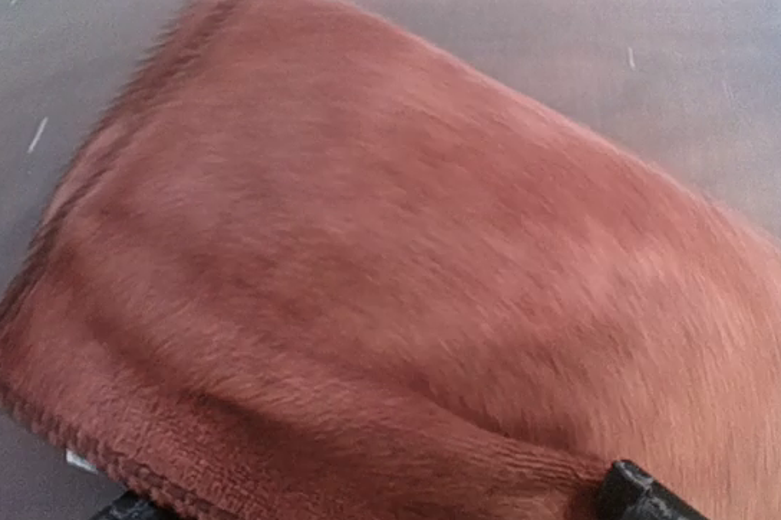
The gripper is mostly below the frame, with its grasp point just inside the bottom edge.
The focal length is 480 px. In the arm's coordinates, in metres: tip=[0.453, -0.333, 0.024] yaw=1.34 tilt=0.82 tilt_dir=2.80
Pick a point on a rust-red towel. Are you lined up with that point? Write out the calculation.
Rust-red towel: pixel (346, 302)
Spot straight below the gripper: (401, 495)
Error right in the image ~ -0.013 m
Error up in the image ~ 0.041 m
Image right, in the arm's axes = (cos(yaw), sin(yaw)) = (cos(1.34), sin(1.34)) = (0.229, 0.973)
Image up, in the arm's axes = (-sin(yaw), cos(yaw)) = (-0.973, 0.229)
Move = error right * image right + error up * image up = -0.013 * (0.229, 0.973) + 0.041 * (-0.973, 0.229) = (-0.043, -0.003) m
New position = tip + move = (0.453, -0.333) + (-0.043, -0.003) = (0.410, -0.336) m
Length of the move = sqrt((-0.043)**2 + (-0.003)**2) = 0.043 m
Lined up (within 0.02 m)? 0.043 >= 0.02, so no
